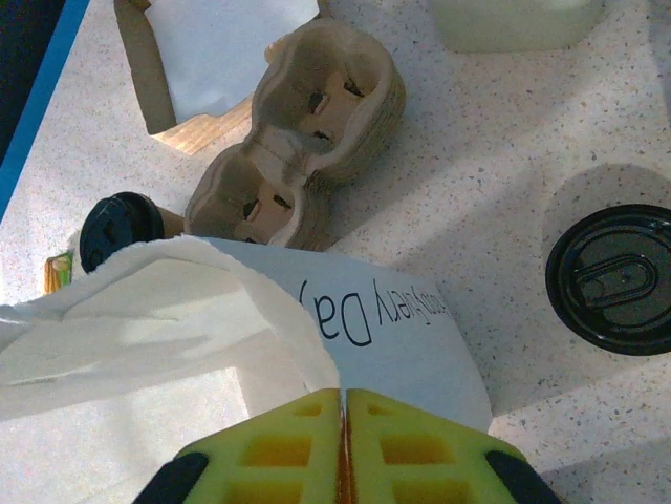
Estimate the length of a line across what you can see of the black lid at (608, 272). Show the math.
Actual size ≈ 8.6 cm
Edges: (608, 209), (608, 350)
Apparent size = 350 - 209 = 141 px
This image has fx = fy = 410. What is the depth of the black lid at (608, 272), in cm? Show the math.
Depth = focal length · actual size / apparent size = 410 · 8.6 / 141 = 25.0 cm
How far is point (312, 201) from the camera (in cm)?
30.8
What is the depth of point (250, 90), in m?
0.422
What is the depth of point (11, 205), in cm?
59.8
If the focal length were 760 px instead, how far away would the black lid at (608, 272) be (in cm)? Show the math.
Depth = focal length · actual size / apparent size = 760 · 8.6 / 141 = 46.4 cm
